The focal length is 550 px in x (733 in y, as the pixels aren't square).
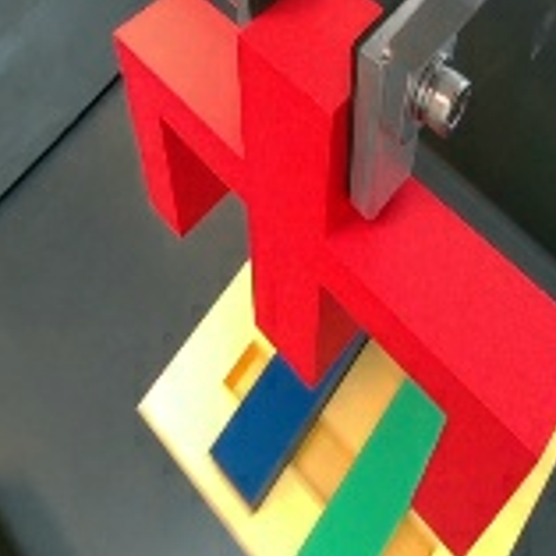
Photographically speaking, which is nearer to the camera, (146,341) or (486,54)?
(486,54)

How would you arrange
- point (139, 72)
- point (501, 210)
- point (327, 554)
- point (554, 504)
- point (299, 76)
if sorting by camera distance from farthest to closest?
point (501, 210) > point (554, 504) > point (327, 554) > point (139, 72) > point (299, 76)

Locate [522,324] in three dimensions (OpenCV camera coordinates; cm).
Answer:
(6.0, 0.8, 13.4)

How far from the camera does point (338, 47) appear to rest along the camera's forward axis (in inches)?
5.07

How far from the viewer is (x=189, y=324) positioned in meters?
0.463

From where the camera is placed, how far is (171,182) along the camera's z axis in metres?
0.212

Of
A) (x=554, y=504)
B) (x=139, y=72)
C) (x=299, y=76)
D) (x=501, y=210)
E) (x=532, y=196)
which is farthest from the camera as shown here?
(x=501, y=210)

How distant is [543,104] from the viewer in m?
0.400

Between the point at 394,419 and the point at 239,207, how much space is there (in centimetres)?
21.6

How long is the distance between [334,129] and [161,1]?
0.099 m

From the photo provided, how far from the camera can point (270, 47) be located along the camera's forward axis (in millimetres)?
130

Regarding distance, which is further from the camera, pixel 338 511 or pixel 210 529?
pixel 210 529

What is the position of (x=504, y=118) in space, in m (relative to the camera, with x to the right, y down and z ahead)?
(0.182, -0.096, 0.432)

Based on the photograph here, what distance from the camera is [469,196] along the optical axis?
488 millimetres

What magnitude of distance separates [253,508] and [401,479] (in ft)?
0.302

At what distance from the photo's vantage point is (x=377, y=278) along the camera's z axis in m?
0.140

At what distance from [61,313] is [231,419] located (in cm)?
20.3

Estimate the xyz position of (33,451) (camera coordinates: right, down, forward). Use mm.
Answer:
(-191, 102, 442)

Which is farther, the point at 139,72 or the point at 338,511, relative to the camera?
the point at 338,511

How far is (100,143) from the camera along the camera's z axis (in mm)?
528

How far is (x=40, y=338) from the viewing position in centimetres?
47.1

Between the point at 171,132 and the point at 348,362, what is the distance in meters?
0.209

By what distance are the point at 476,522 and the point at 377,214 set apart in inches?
2.83
